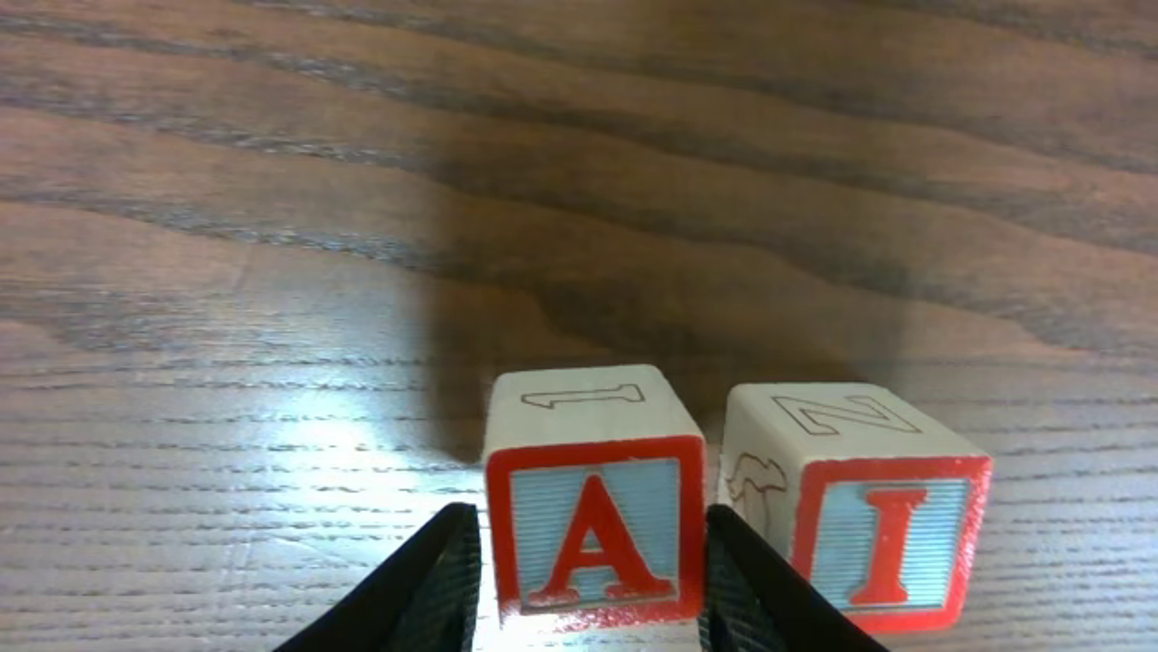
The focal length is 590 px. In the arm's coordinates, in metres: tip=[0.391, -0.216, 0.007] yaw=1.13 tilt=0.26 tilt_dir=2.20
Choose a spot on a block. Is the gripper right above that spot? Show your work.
Block: at (594, 526)
Where the gripper would land: (577, 534)
Gap right in the picture: about 0.001 m
Gap up in the picture: about 0.009 m
Picture right, in the arm's axes = (cos(yaw), sin(yaw)) = (cos(1.13), sin(1.13)) = (0.427, 0.904)
Picture up, in the arm's axes = (-sin(yaw), cos(yaw)) = (-0.904, 0.427)
Move = gap right * picture right + gap up * picture up = 0.001 * (0.427, 0.904) + 0.009 * (-0.904, 0.427) = (-0.008, 0.005) m
New position = tip + move = (0.391, -0.216) + (-0.008, 0.005) = (0.383, -0.211) m
Distance to move = sqrt((-0.008)^2 + 0.005^2) = 0.009 m
Lined up (within 0.02 m)? 0.009 < 0.02, so yes
